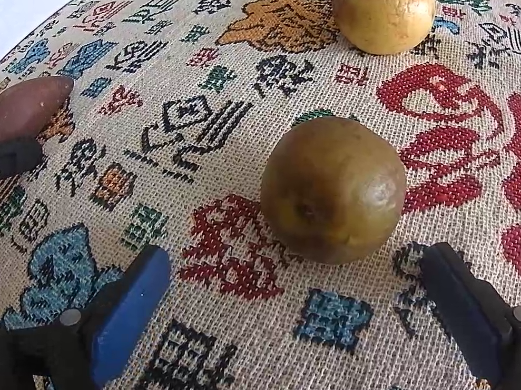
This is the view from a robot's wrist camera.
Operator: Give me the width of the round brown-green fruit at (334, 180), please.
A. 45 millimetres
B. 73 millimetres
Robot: A. 45 millimetres
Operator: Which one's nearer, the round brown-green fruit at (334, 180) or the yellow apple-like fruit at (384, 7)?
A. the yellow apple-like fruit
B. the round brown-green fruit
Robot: B. the round brown-green fruit
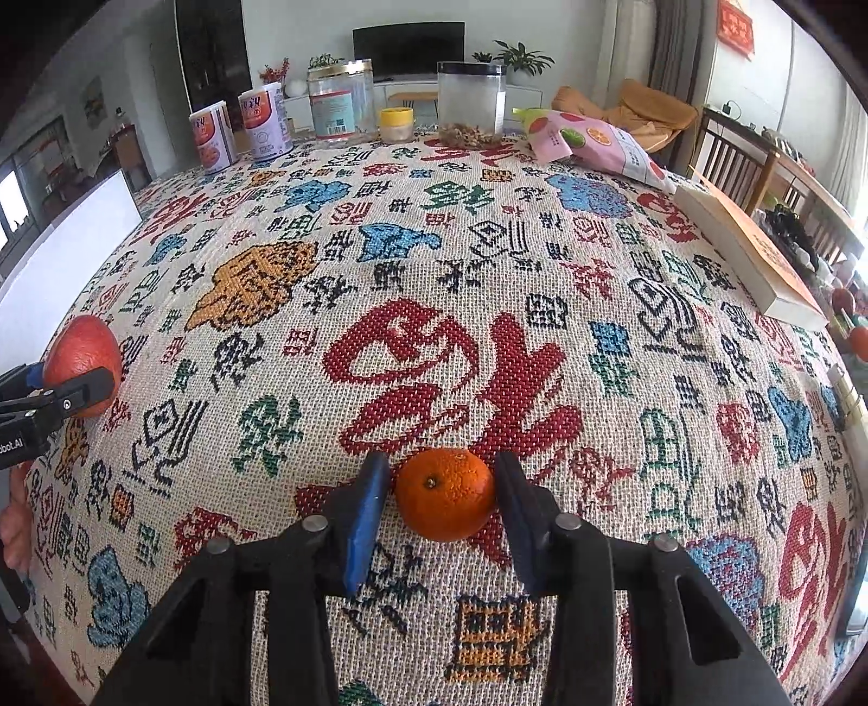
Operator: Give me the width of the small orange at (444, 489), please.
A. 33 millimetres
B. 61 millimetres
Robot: A. 33 millimetres
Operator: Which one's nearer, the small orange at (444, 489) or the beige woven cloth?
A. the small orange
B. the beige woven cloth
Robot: A. the small orange
